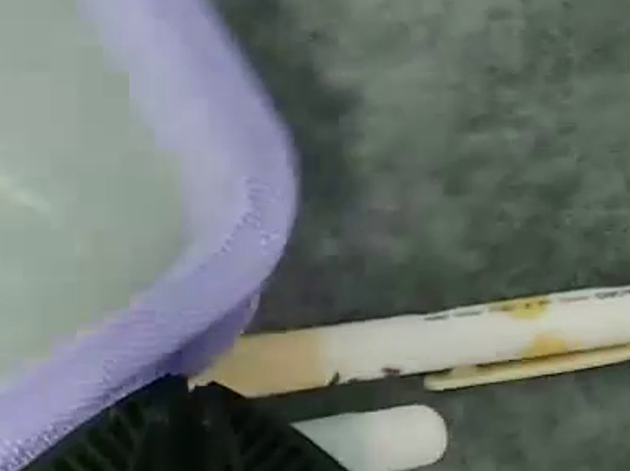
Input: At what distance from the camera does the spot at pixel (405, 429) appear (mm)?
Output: Close to 140 mm.
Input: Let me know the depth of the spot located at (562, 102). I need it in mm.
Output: 151 mm from the camera.
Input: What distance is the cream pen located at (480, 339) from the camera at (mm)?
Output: The cream pen located at (480, 339) sits about 139 mm away.
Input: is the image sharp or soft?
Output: Soft and a bit blurry
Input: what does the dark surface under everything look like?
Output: It's a mottled dark grey-green with lighter blotchy patches.
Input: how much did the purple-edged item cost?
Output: Can't tell from the photo, since no price is shown.
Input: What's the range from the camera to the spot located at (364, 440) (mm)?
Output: Looks like 139 mm.
